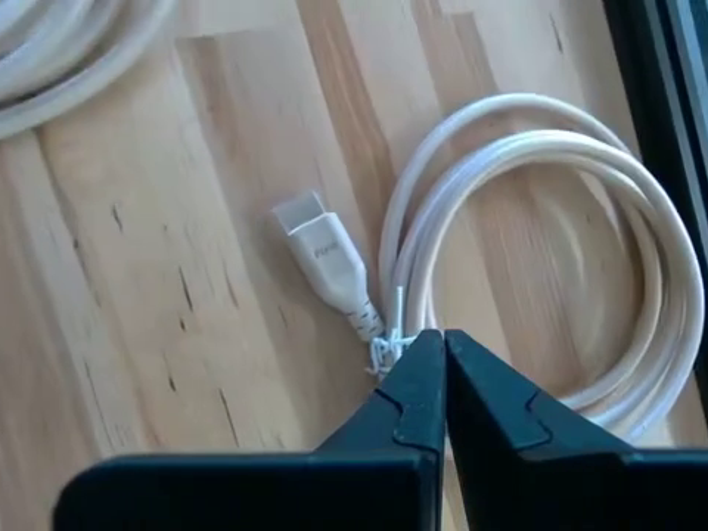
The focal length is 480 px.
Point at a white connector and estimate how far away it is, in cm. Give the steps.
Position in the image: (329, 260)
Endpoints: (295, 197), (373, 338)
Apparent span = √((373 - 295)² + (338 - 197)²) = 161 px
Actual span ≈ 5.7 cm
Distance = focal length × actual span / apparent span = 480 × 5.7 / 161 = 17.0 cm
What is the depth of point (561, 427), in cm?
6.3
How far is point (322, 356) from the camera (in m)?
0.171
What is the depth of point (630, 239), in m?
0.223
